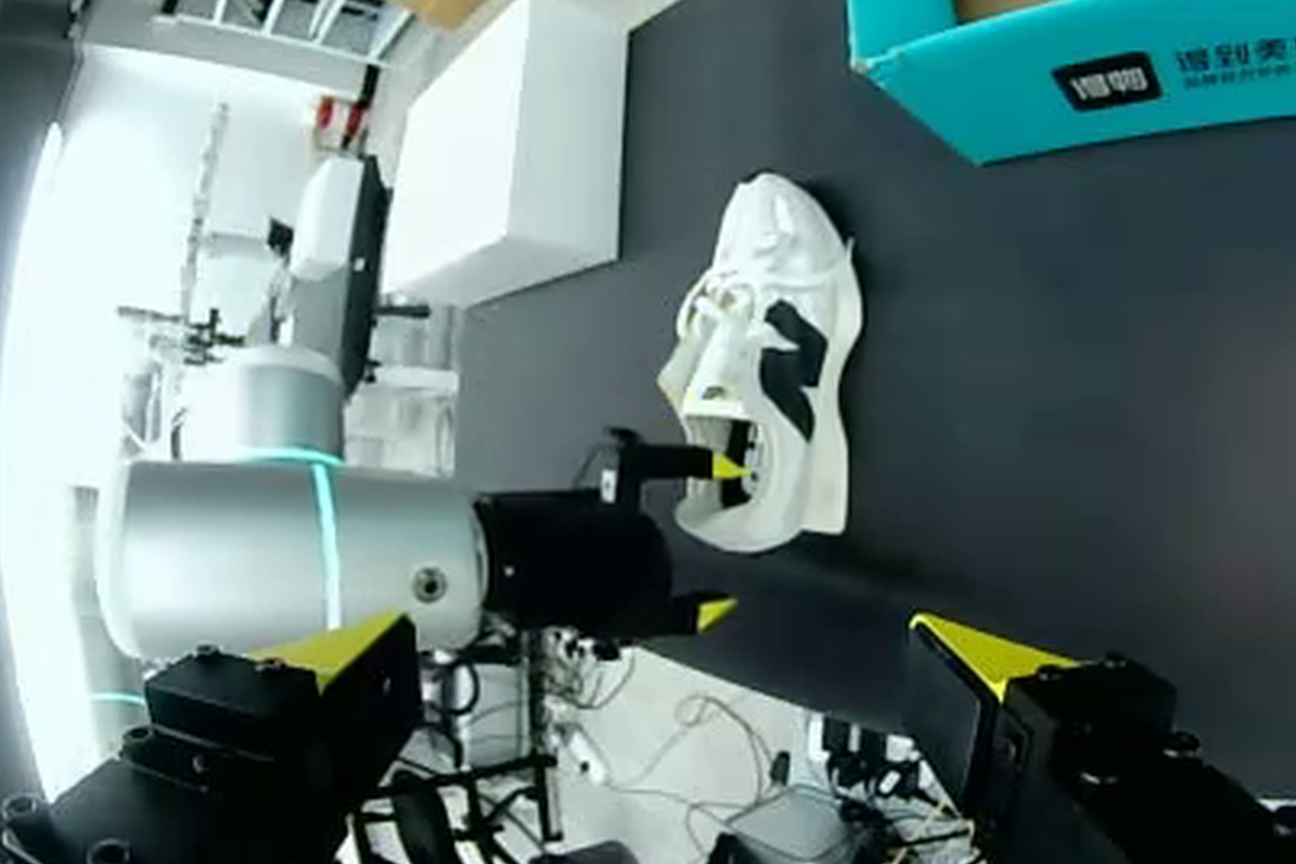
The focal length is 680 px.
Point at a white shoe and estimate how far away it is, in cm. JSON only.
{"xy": [772, 320], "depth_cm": 46.9}
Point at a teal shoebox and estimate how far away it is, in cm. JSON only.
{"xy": [1200, 30], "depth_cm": 21.5}
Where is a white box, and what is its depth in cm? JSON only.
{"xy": [514, 140], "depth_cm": 64.4}
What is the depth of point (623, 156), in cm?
74.1
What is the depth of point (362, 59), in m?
4.360
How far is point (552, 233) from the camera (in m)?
0.674
